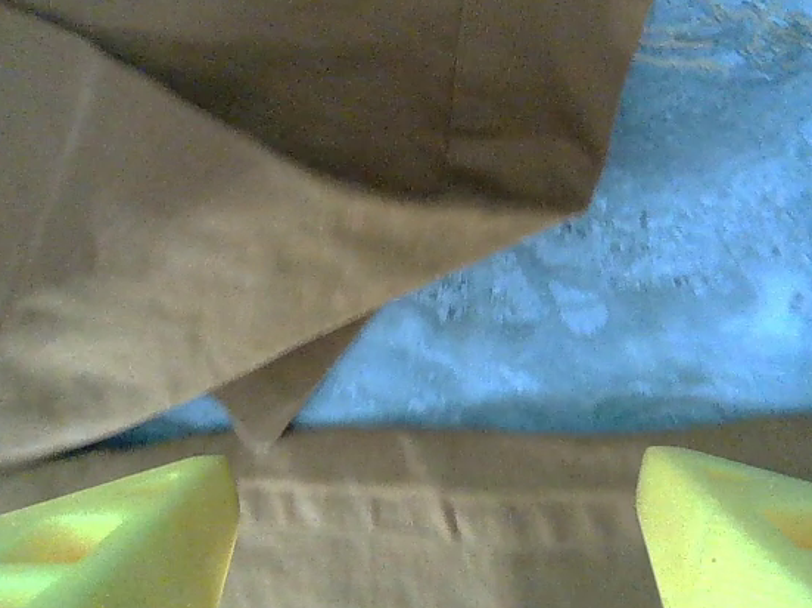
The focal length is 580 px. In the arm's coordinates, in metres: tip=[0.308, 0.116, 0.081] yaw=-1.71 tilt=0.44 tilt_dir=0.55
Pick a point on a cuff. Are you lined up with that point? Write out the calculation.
Cuff: at (534, 72)
Where the gripper would land: (506, 366)
Offset right in the image: about 0.010 m
Offset up in the image: about 0.073 m
Image right, in the arm's axes = (cos(yaw), sin(yaw)) = (cos(-1.71), sin(-1.71)) = (-0.139, -0.990)
Image up, in the arm's axes = (-sin(yaw), cos(yaw)) = (0.990, -0.139)
Move = offset right * image right + offset up * image up = 0.010 * (-0.139, -0.990) + 0.073 * (0.990, -0.139) = (0.071, -0.020) m
Goal = tip + move = (0.308, 0.116) + (0.071, -0.020) = (0.379, 0.096) m
Length of the move = sqrt(0.071^2 + (-0.020)^2) = 0.074 m
Lined up (within 0.02 m)? 0.074 >= 0.02, so no
